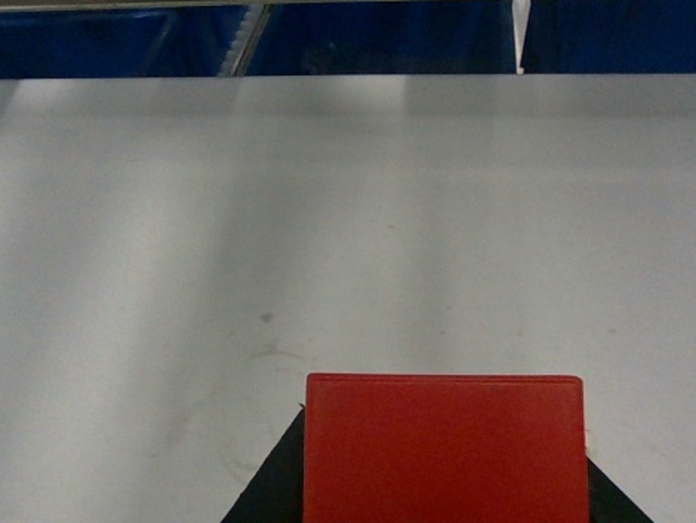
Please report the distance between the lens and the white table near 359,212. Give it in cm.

34.1 centimeters

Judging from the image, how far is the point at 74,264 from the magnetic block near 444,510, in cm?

32.6 centimeters

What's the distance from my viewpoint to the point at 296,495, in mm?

71 millimeters

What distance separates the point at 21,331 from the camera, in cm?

32.6 centimeters

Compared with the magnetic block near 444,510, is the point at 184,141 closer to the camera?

no

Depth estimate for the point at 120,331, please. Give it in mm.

318 millimeters

